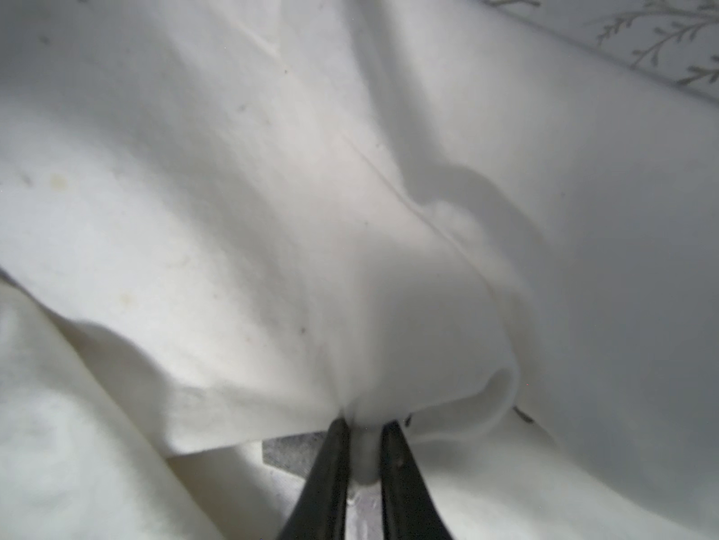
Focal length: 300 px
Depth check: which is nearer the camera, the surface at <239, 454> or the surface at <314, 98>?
the surface at <314, 98>
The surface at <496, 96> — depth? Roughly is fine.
4in
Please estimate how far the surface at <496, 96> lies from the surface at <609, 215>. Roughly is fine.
2in
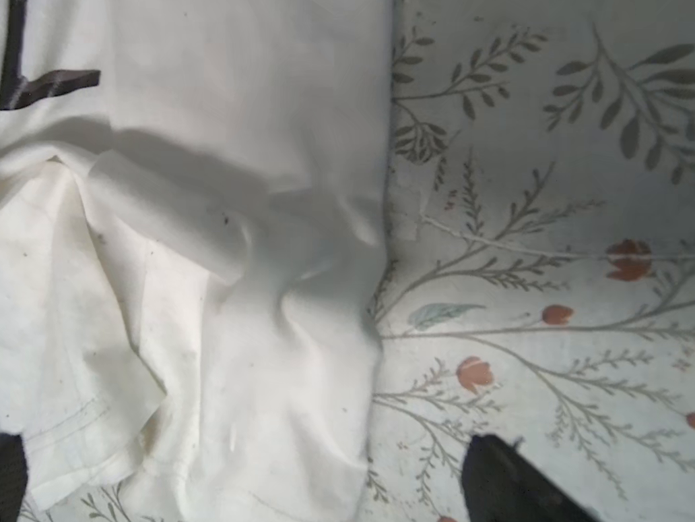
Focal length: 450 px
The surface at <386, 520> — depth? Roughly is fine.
8in
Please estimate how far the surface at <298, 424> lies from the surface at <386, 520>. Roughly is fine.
2in
